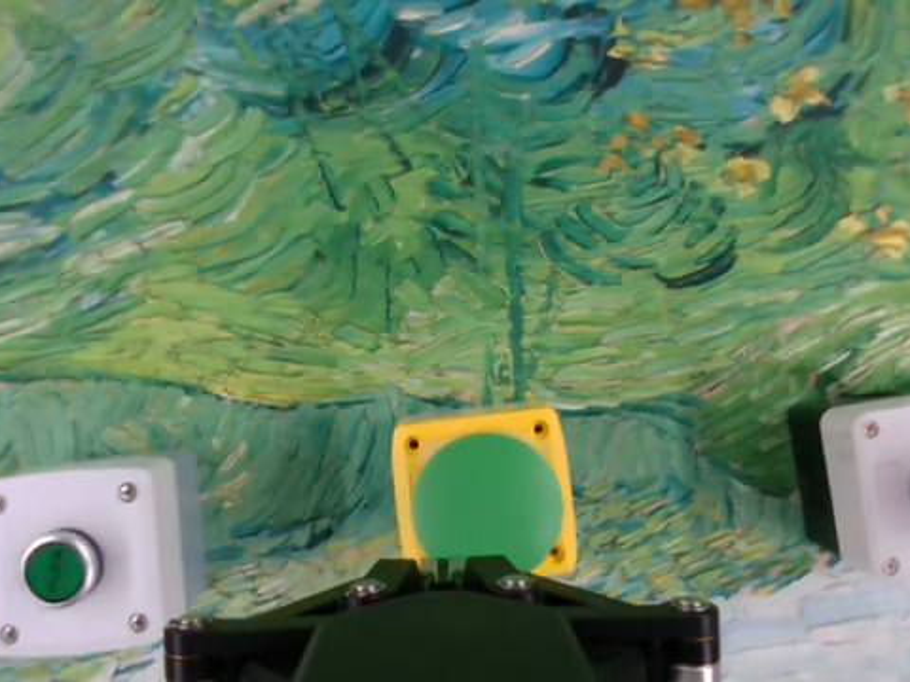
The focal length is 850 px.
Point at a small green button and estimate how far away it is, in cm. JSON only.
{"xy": [54, 571], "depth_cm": 33.8}
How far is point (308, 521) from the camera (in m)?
0.424
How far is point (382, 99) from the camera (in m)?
0.425
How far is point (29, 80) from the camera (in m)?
0.420
